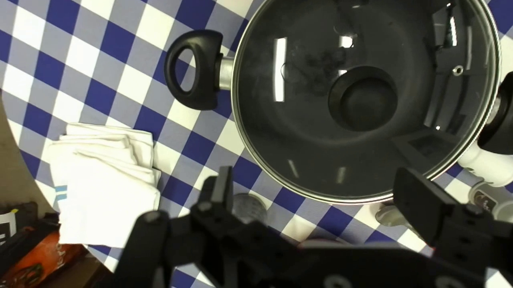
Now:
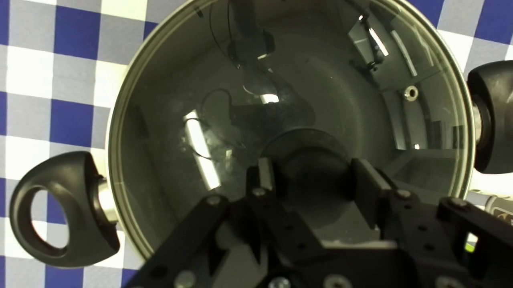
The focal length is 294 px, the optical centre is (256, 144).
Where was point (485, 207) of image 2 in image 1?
[472, 188]
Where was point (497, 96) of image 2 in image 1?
out of view
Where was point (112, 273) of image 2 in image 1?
[183, 132]
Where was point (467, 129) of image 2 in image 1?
[483, 114]
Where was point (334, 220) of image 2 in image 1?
[373, 129]
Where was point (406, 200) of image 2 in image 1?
on the gripper
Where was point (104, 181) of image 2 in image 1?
[225, 58]
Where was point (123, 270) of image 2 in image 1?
[192, 133]
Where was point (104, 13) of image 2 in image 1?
out of view
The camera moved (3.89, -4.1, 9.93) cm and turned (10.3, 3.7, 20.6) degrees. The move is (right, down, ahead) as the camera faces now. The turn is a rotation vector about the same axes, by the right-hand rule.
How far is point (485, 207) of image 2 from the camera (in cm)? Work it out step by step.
Same point in image 1: (472, 188)
Lens distortion: small
With the camera's turn undone = (472, 188) rotated by (-10.3, -3.7, -20.6) degrees = (459, 164)
Shift in y = 164 - 207 = -43 px
Pixels from centre = 164 - 144 = 20 px
Depth = (focal length * move down - pixels from centre * move ahead) / shift = (294 * (-4.1) - 20 * 9.93) / (-43) = (-1205.4 - 198.6) / (-43) = -1404 / (-43) = 32.7 cm
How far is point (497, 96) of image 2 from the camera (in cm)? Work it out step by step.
Same point in image 1: out of view, so can't triangulate
Depth ~ 19.6 cm
